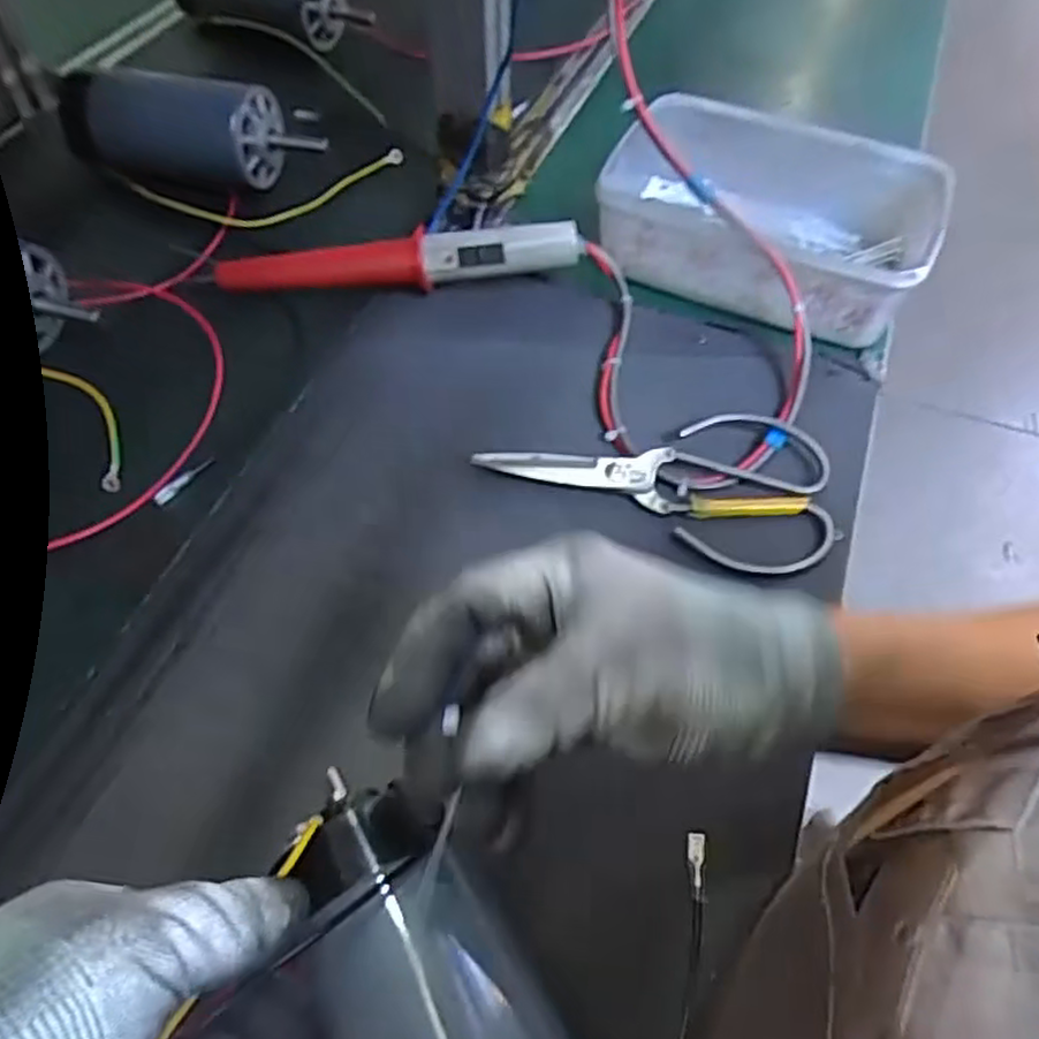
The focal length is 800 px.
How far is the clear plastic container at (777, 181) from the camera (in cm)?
56.4
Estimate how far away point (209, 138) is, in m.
0.61
